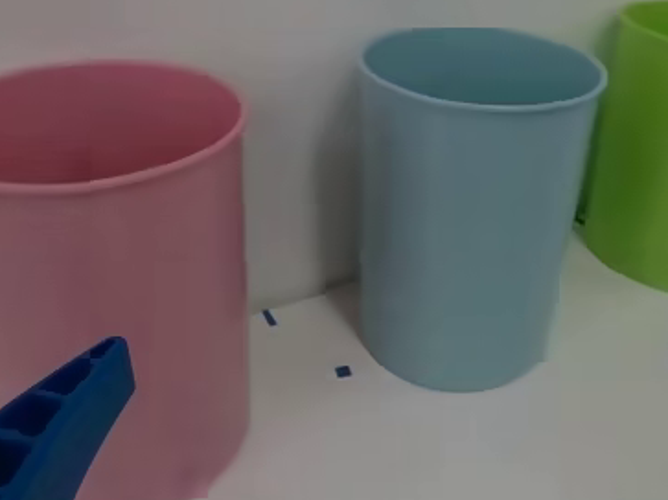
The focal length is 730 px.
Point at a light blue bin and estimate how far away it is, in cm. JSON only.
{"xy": [470, 184], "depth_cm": 44.1}
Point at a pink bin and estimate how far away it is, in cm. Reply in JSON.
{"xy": [81, 204], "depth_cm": 31.4}
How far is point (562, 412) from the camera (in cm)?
50.6
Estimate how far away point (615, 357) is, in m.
0.56
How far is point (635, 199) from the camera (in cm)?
62.9
